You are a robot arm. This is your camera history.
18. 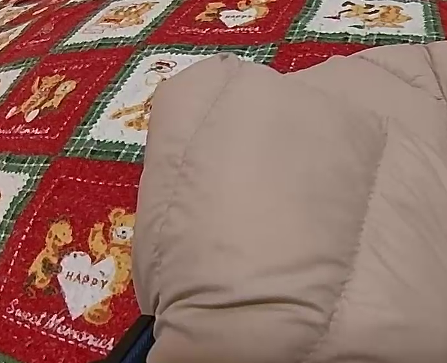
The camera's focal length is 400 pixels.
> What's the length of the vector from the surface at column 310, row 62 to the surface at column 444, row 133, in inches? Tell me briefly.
Looks like 4.0 inches.
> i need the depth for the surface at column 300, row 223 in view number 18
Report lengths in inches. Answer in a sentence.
It's about 3.3 inches away.
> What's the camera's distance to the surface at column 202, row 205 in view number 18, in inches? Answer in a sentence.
I'd say 3.5 inches.
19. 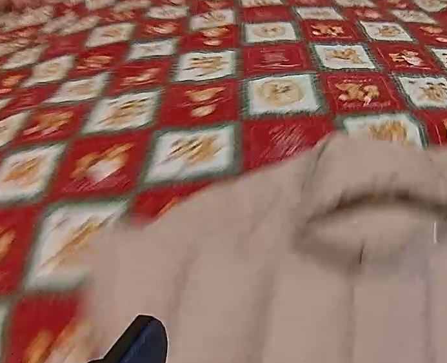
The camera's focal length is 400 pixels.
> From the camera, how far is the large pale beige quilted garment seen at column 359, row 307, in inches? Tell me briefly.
7.9 inches from the camera.
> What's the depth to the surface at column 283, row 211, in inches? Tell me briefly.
Looks like 10.7 inches.
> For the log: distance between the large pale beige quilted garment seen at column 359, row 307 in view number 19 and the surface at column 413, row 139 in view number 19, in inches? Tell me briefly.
About 8.7 inches.
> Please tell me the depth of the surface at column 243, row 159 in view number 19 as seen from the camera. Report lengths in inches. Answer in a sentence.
It's 14.1 inches away.
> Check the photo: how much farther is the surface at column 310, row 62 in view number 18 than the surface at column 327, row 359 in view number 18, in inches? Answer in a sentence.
I'd say 5.3 inches.
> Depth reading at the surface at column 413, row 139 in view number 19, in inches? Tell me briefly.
Roughly 14.0 inches.
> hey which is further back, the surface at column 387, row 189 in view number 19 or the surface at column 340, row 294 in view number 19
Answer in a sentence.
The surface at column 387, row 189 in view number 19 lies farther out.
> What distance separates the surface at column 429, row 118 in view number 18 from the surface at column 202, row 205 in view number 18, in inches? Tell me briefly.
Straight line: 3.4 inches.
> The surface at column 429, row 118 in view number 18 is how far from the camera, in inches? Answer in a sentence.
It's 4.8 inches away.
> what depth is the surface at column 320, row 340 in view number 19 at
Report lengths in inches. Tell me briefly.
7.4 inches, roughly.
